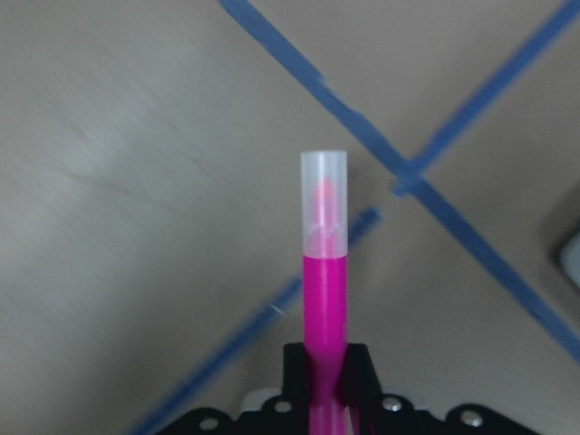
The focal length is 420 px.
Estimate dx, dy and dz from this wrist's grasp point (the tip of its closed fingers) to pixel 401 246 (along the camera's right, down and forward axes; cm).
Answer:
(4.1, -4.4, 4.6)

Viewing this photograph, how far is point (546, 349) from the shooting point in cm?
21.7

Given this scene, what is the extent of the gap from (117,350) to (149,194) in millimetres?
80

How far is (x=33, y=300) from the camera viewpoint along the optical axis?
203mm

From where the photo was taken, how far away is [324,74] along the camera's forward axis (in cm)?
19.4

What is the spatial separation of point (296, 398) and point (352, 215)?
4.08 inches

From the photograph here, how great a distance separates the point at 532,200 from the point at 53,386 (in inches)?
10.01

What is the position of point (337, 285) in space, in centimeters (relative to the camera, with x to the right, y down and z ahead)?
(1.5, 2.2, 13.9)

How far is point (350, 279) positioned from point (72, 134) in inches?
5.81

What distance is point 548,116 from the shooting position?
200mm

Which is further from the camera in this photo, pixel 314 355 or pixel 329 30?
pixel 329 30

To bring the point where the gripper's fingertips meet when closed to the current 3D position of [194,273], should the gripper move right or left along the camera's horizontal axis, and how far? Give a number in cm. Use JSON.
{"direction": "left", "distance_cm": 6.0}

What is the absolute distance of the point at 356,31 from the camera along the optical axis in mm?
192

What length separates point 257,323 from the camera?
8.24 inches

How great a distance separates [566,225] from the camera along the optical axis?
0.21 meters

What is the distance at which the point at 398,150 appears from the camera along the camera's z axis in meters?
0.20

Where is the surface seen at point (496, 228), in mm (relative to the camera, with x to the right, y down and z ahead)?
(100, 5, 207)

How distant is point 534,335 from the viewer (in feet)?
0.71

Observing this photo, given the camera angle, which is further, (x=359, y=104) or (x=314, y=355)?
(x=359, y=104)

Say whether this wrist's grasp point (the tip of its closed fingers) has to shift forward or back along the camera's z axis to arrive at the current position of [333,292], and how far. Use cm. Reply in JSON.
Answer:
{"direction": "back", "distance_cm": 2.2}

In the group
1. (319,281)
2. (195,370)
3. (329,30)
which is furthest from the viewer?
(195,370)

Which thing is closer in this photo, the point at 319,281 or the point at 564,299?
the point at 319,281

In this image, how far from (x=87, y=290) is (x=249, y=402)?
98mm

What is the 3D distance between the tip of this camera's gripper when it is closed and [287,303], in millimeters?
53

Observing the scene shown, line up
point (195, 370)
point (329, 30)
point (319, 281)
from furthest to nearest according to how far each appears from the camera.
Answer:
point (195, 370) → point (329, 30) → point (319, 281)

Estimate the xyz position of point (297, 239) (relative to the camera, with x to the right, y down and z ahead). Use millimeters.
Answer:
(3, 10, 204)

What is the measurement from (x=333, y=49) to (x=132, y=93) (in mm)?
94
